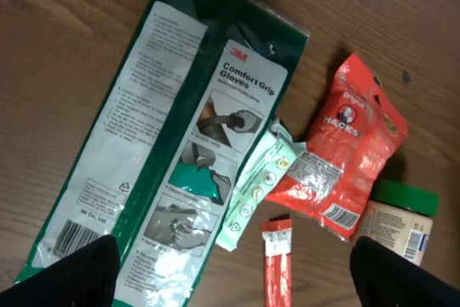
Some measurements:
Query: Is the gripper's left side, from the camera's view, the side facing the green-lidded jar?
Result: no
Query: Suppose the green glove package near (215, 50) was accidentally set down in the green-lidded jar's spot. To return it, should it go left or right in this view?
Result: left
